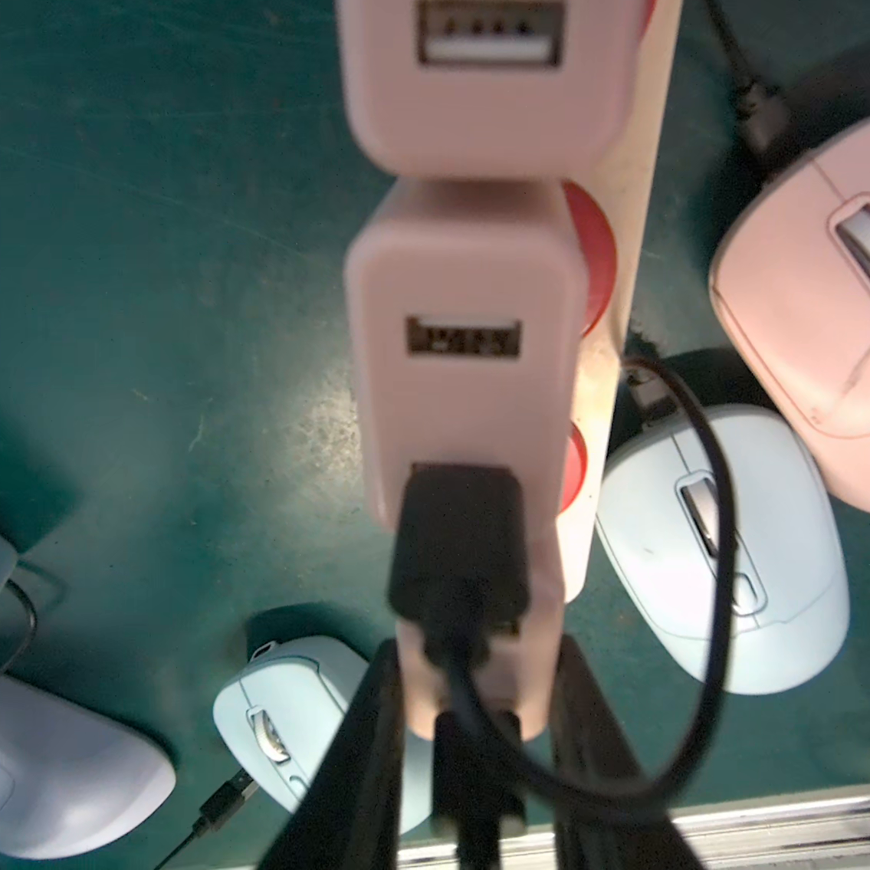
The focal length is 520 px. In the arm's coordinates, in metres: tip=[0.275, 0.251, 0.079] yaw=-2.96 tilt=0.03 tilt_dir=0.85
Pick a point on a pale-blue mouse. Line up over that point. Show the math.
Pale-blue mouse: pixel (766, 586)
Where the gripper would land: (489, 449)
Gap right in the picture ≈ 0.073 m
Gap up in the picture ≈ -0.016 m
Picture right, in the arm's axes = (cos(yaw), sin(yaw)) = (cos(-2.96), sin(-2.96)) = (-0.984, -0.181)
Picture up, in the arm's axes = (-sin(yaw), cos(yaw)) = (0.181, -0.984)
Move = gap right × picture right + gap up × picture up = 0.073 × (-0.984, -0.181) + (-0.016) × (0.181, -0.984) = (-0.075, 0.003) m
Target = tip + move = (0.275, 0.251) + (-0.075, 0.003) = (0.200, 0.254) m
Length of the move = √((-0.075)² + 0.003²) = 0.075 m
Already lined up (within 0.02 m)? 0.075 ≥ 0.02, so no
